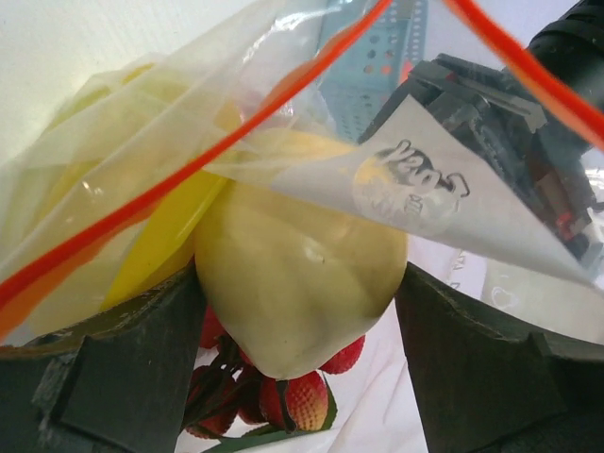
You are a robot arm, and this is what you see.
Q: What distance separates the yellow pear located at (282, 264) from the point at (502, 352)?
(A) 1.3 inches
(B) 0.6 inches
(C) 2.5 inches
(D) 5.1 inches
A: (C) 2.5 inches
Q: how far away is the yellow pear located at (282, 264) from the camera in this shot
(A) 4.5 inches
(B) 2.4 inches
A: (A) 4.5 inches
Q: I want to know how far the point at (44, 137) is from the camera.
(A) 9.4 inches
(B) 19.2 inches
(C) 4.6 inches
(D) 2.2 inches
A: (C) 4.6 inches
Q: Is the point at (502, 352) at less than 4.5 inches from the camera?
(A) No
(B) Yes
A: (B) Yes
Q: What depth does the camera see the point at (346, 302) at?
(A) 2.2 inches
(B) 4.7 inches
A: (B) 4.7 inches
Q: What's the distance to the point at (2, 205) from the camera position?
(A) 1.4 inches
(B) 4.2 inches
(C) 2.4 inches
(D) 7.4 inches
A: (B) 4.2 inches
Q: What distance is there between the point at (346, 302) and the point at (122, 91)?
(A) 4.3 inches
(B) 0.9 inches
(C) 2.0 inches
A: (A) 4.3 inches
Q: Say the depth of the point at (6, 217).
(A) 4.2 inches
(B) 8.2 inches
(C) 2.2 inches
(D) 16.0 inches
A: (A) 4.2 inches
